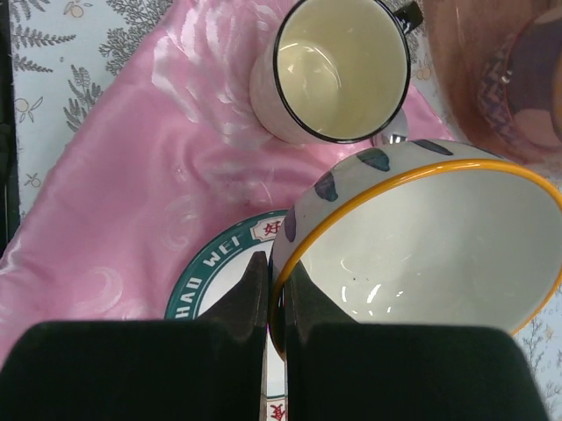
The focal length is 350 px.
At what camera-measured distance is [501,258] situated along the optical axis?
14.9 cm

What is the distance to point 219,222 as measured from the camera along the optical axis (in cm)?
27.1

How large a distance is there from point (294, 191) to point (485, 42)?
241mm

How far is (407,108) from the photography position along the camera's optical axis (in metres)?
0.30

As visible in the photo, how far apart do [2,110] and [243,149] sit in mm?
164

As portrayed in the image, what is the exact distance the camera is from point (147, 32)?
24.3 cm

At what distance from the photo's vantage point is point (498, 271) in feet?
0.50

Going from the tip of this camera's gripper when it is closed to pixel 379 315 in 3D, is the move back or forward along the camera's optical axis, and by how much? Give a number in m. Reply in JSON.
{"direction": "forward", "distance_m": 0.021}

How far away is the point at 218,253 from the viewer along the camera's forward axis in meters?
0.27

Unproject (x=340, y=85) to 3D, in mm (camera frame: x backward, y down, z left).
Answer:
(-276, -103, -47)

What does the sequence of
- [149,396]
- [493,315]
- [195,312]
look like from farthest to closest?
[195,312], [493,315], [149,396]

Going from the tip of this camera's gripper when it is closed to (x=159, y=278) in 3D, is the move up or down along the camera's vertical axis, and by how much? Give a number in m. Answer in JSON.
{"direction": "down", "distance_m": 0.030}

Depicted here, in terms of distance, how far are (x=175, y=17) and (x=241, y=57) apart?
2.01 inches

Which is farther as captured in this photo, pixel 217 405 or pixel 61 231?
pixel 61 231

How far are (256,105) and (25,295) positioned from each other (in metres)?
0.20

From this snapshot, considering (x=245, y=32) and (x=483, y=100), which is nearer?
(x=245, y=32)

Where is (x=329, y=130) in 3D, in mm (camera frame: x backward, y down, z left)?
(-270, -66, -38)

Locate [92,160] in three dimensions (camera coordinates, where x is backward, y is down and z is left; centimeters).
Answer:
(-21.8, -3.5, 12.0)

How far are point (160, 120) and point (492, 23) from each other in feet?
1.06

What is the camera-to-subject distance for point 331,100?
279mm

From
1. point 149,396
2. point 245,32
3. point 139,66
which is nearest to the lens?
point 149,396

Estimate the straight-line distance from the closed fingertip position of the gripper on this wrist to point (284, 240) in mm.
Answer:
33

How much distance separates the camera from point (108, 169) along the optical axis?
0.739 feet

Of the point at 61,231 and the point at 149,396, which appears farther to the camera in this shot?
the point at 61,231

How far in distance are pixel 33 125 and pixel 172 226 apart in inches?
4.49

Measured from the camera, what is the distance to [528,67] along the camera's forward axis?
9.99 inches

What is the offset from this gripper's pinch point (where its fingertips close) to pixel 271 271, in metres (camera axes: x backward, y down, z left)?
(0.034, 0.000, 0.002)
